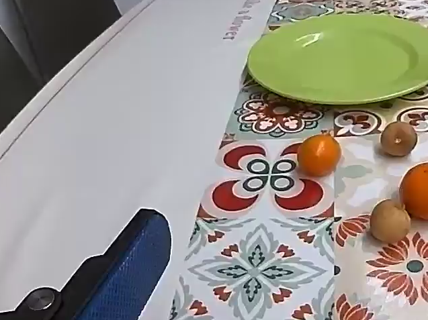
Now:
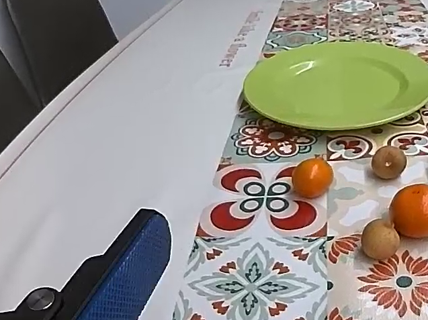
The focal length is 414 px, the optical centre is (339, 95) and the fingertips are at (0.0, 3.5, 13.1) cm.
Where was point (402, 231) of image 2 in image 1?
[413, 212]
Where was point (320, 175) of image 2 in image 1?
[326, 152]
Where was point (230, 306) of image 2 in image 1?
[232, 293]
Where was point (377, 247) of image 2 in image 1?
[386, 229]
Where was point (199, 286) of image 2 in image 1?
[200, 270]
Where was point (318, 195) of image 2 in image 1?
[324, 173]
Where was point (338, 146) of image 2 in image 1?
[346, 121]
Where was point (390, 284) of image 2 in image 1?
[400, 268]
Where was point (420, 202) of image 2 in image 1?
out of view
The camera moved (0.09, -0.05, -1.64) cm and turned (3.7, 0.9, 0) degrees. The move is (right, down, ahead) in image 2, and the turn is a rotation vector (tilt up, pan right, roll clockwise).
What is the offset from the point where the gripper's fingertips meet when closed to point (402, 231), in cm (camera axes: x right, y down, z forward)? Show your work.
Match in image 1: (413, 212)
Lens distortion: too large to triangulate
Estimated depth ~ 27.3 cm
Right of the camera ~ 4.3 cm
Down from the camera ~ 9.4 cm
From the fingertips = (right, down, depth) - fingertips = (4.3, 9.4, 27.3) - (0.0, 3.5, 13.1) = (4.3, 5.9, 14.2) cm
Between the fingers? no
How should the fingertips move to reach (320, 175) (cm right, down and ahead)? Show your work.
Match in image 1: (326, 152)
Lens distortion: small
Corrected for the turn = (326, 152) rotated by (-3.7, -0.9, 0) degrees = (319, 180)
Parallax in y = 180 - 175 = 5 px, too small to triangulate
Estimated depth ~ 32.0 cm
Right of the camera ~ -1.6 cm
Down from the camera ~ 6.3 cm
From the fingertips = (right, down, depth) - fingertips = (-1.6, 6.3, 32.0) - (0.0, 3.5, 13.1) = (-1.6, 2.8, 18.9) cm
Between the fingers? no
